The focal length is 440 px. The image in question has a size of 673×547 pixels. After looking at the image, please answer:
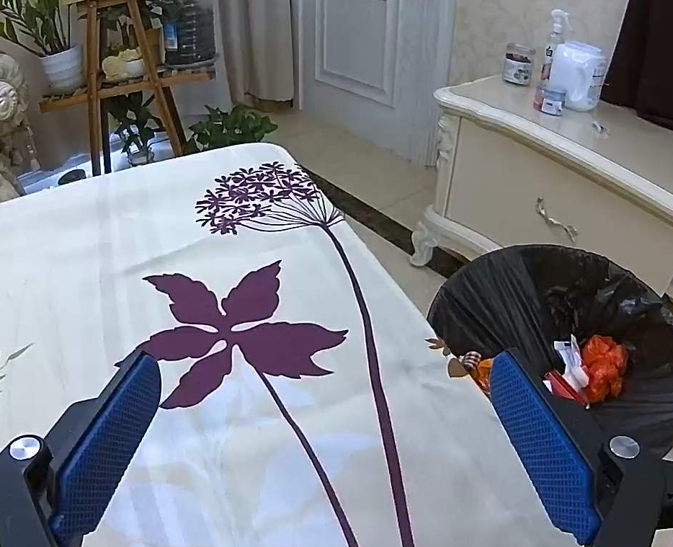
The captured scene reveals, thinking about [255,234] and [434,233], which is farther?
[434,233]

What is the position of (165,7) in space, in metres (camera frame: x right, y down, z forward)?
(-0.509, -0.780, 1.077)

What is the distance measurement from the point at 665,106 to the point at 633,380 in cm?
91.6

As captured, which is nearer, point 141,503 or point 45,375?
point 141,503

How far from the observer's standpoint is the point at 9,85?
81.5 cm

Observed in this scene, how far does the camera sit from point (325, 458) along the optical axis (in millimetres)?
205

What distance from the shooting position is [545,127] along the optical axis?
0.817 meters

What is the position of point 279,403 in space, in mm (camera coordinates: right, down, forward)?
(-30, 70, 229)

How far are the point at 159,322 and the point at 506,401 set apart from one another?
227 mm

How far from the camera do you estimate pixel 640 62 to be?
88.4 centimetres

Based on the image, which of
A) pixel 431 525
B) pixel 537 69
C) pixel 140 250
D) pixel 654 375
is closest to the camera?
pixel 431 525

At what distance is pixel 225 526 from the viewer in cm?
17.7

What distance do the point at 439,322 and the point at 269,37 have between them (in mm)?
2005

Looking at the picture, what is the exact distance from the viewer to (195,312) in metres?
0.279

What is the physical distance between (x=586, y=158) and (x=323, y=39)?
1554 mm

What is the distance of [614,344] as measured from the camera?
1.366 feet

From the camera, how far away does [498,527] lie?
0.570 feet

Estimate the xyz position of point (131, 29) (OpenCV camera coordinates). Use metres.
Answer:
(-0.609, -0.713, 1.070)

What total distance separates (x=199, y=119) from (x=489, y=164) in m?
0.978

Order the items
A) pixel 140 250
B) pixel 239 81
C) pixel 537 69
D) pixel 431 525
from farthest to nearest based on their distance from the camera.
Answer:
1. pixel 239 81
2. pixel 537 69
3. pixel 140 250
4. pixel 431 525

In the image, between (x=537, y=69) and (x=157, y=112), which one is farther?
(x=157, y=112)

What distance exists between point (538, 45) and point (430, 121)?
0.568 m

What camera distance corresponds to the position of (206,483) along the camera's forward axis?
193mm
